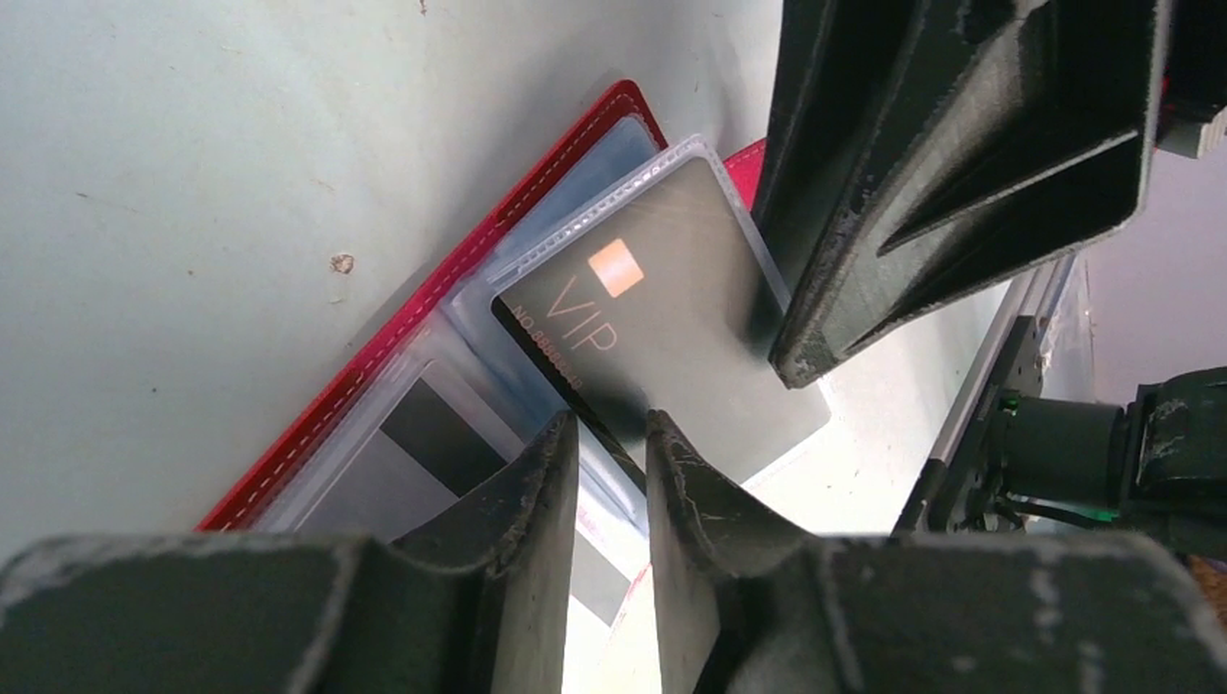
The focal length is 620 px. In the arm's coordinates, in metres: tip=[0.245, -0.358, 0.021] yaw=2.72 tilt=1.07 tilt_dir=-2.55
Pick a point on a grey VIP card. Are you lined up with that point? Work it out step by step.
Grey VIP card: at (641, 317)
Going straight down, the gripper lands at: (610, 423)
Offset right in the image ≈ -0.004 m
Offset up in the image ≈ 0.026 m
Image right, in the arm's axes = (cos(yaw), sin(yaw)) = (cos(2.72), sin(2.72)) = (-0.912, 0.409)
Image up, in the arm's axes = (-sin(yaw), cos(yaw)) = (-0.409, -0.912)
Move = offset right * image right + offset up * image up = -0.004 * (-0.912, 0.409) + 0.026 * (-0.409, -0.912) = (-0.007, -0.025) m
New position = tip + move = (0.245, -0.358) + (-0.007, -0.025) = (0.238, -0.383) m
Length of the move = sqrt((-0.007)^2 + (-0.025)^2) = 0.026 m
Lined up (within 0.02 m)? 0.026 >= 0.02, so no
